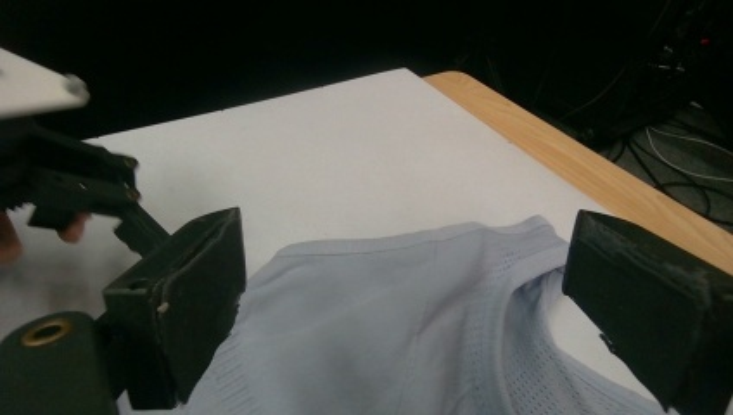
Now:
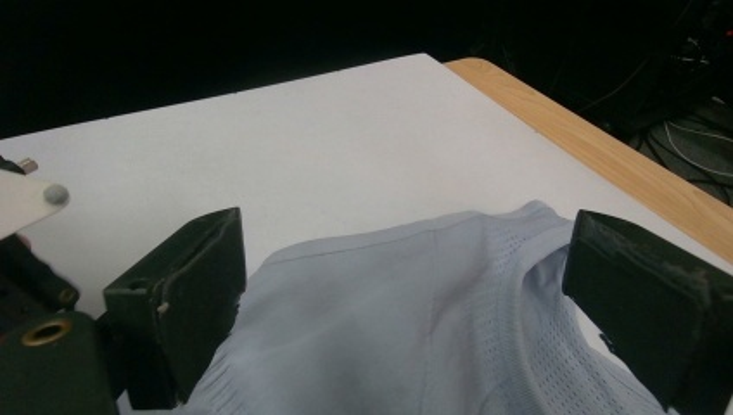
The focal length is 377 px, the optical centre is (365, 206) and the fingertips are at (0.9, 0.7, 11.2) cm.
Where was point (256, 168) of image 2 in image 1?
[249, 180]
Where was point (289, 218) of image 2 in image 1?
[282, 227]
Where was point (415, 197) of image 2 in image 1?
[396, 209]
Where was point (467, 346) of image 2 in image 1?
[452, 348]
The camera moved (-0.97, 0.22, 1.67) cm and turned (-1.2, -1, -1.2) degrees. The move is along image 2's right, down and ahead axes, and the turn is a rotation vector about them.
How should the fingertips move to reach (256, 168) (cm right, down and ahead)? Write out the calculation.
In image 1: (249, 180)
Lens distortion: small
With the camera's turn undone = (249, 180) rotated by (1.2, 1, 1.2) degrees = (257, 170)
Shift in y = 170 − 168 = 2 px, too small to triangulate
Depth ≈ 32.3 cm
Right of the camera = (x − centre x) × depth / focal length = (256 − 365) × 32.3 / 377 = -9.3 cm
Down from the camera = (y − centre y) × depth / focal length = (168 − 206) × 32.3 / 377 = -3.3 cm
Offset = (right, down, depth) − fingertips = (-9.3, -3.3, 32.3) − (0.9, 0.7, 11.2) = (-10.2, -4.0, 21.1) cm
Between the fingers? no
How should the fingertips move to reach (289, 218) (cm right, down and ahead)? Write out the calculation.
In image 1: (282, 227)
Lens distortion: small
With the camera's turn undone = (282, 227) rotated by (1.2, 1, 1.2) degrees = (289, 217)
Shift in y = 217 − 218 = -1 px, too small to triangulate
Depth ≈ 28.3 cm
Right of the camera = (x − centre x) × depth / focal length = (289 − 365) × 28.3 / 377 = -5.7 cm
Down from the camera = (y − centre y) × depth / focal length = (218 − 206) × 28.3 / 377 = 0.9 cm
Offset = (right, down, depth) − fingertips = (-5.7, 0.9, 28.3) − (0.9, 0.7, 11.2) = (-6.6, 0.2, 17.1) cm
Between the fingers? no
